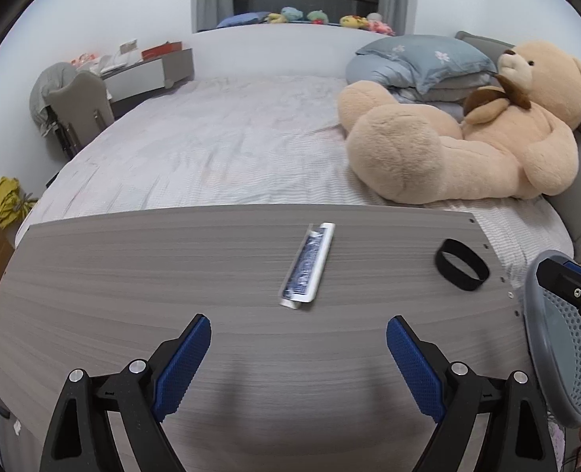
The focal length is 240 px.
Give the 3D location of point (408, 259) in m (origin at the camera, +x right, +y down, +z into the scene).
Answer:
(0.118, 0.022, 0.221)

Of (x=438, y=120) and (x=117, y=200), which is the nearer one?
(x=117, y=200)

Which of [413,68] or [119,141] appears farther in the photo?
[413,68]

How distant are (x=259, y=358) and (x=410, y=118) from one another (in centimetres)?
37.3

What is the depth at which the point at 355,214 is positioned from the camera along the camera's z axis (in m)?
0.27

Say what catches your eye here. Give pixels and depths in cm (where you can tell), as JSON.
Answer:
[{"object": "black elastic band", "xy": [460, 270]}, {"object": "bed", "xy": [219, 153], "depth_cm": 56.4}, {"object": "big tan teddy bear", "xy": [477, 145], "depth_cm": 43.6}, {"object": "flat blue-and-white wrapper", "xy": [308, 272], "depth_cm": 19.5}, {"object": "grey wooden table", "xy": [141, 303], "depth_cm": 18.5}]

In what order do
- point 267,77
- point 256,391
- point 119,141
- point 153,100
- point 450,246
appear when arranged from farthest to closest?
point 267,77, point 153,100, point 119,141, point 450,246, point 256,391

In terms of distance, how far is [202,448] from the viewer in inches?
4.29

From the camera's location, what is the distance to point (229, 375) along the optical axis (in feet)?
0.49

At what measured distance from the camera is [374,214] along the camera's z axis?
10.52 inches

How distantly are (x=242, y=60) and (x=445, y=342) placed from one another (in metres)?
1.76

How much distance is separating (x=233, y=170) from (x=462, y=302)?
480mm

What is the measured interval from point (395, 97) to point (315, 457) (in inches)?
45.90

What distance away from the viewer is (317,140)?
618mm

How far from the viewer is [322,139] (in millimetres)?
627

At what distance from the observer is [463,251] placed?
0.21 metres

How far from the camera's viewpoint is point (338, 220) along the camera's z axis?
0.846 feet

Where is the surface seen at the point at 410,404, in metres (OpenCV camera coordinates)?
(0.087, 0.121, 0.129)
